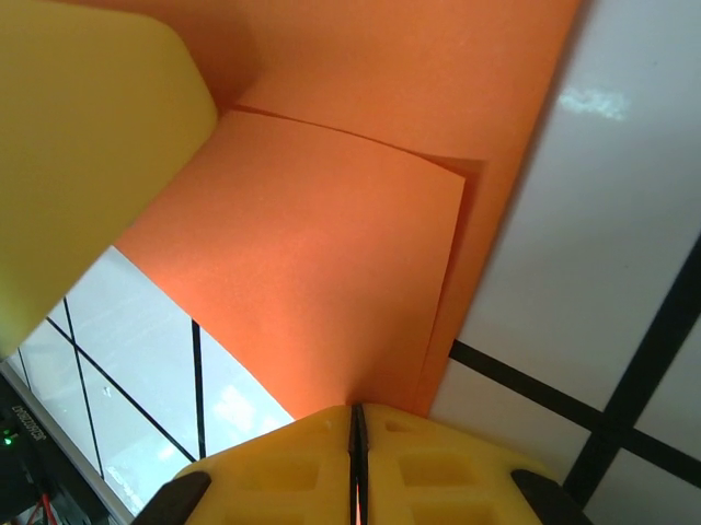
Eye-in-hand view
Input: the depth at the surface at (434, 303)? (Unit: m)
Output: 0.072
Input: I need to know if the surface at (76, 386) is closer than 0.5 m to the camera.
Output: yes
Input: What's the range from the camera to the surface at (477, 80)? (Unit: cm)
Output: 5.6
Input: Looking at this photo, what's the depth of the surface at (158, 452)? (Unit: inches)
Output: 7.1
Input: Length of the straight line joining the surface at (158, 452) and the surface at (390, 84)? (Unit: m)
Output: 0.180
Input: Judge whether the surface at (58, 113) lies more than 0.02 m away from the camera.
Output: yes
